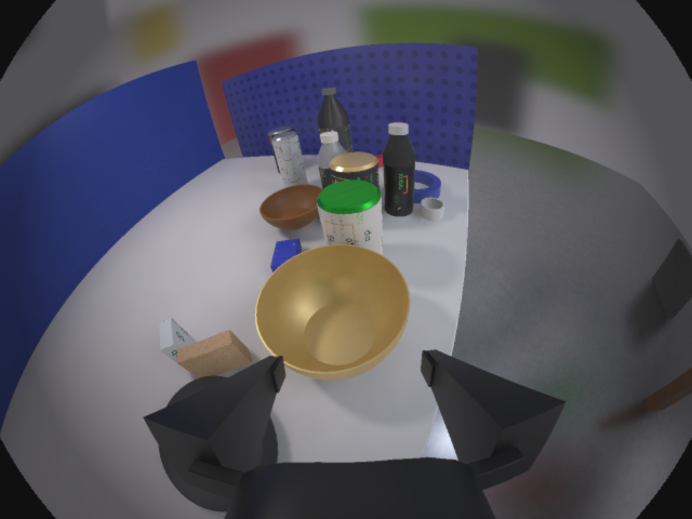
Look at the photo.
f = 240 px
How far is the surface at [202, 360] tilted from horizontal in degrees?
89

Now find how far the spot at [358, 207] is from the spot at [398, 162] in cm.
14.8

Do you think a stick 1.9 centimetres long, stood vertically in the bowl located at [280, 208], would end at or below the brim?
Yes.

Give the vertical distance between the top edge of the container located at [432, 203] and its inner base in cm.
1.7

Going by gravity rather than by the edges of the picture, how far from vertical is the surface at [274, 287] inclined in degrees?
6

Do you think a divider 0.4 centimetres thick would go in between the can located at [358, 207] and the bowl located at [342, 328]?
Yes.

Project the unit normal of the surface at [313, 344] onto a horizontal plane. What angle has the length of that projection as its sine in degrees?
1

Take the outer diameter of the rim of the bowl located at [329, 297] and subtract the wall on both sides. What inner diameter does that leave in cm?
14.1

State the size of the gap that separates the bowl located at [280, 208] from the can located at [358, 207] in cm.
5.8

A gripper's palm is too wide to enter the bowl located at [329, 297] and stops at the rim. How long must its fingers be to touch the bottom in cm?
6.5

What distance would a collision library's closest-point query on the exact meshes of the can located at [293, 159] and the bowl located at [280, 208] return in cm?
4.2

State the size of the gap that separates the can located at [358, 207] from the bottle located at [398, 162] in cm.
8.7

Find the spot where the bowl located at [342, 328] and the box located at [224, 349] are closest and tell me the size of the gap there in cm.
3.7

